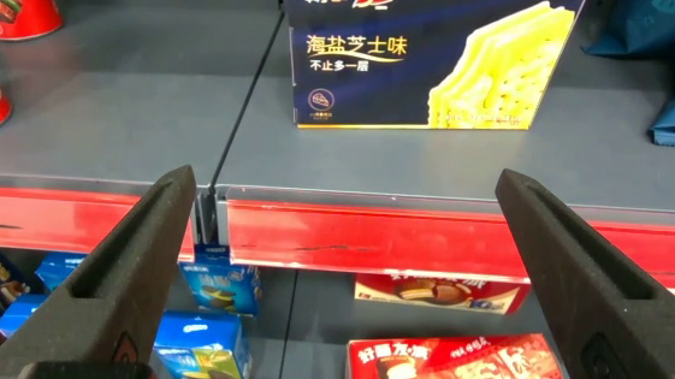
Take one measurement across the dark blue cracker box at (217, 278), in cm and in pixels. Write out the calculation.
Actual span ≈ 10.4 cm
Opposite edges: (184, 275), (258, 283)
Span in the image = sqrt((258 - 184)^2 + (283 - 275)^2) = 74 px
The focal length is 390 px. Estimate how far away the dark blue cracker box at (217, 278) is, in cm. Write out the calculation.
Distance from the camera = focal length * actual span / span in the image = 390 * 10.4 / 74 = 54.8 cm
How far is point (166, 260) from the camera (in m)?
0.10
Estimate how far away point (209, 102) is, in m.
0.30
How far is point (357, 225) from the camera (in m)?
0.22
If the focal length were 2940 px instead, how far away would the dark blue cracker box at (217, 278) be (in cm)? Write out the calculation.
Distance from the camera = focal length * actual span / span in the image = 2940 * 10.4 / 74 = 413.2 cm
